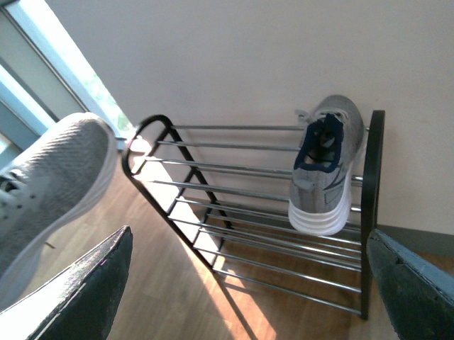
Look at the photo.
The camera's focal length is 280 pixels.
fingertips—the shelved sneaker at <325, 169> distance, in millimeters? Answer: ~262 mm
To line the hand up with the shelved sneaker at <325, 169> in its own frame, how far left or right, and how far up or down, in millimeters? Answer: 108 mm to the right, 95 mm down
